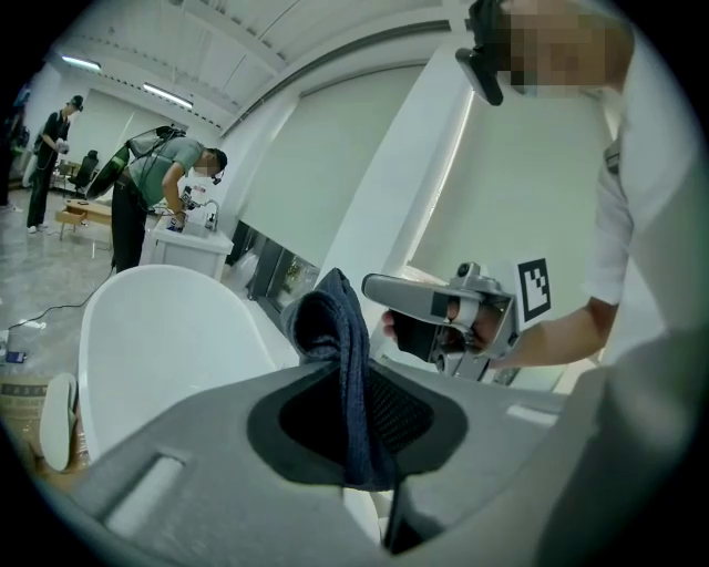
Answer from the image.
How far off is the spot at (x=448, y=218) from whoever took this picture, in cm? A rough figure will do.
The spot at (x=448, y=218) sits 51 centimeters from the camera.
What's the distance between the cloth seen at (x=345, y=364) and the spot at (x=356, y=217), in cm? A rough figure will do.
distance from the cloth seen at (x=345, y=364) to the spot at (x=356, y=217) is roughly 50 centimeters
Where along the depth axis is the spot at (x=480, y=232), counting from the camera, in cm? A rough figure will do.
The spot at (x=480, y=232) lies at roughly 45 centimeters from the camera.
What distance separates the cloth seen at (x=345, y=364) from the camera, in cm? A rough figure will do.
The z-distance from the camera to the cloth seen at (x=345, y=364) is 9 centimeters.
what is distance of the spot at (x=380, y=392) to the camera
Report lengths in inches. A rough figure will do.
The spot at (x=380, y=392) is at a depth of 3 inches.
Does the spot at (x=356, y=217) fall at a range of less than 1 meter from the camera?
yes
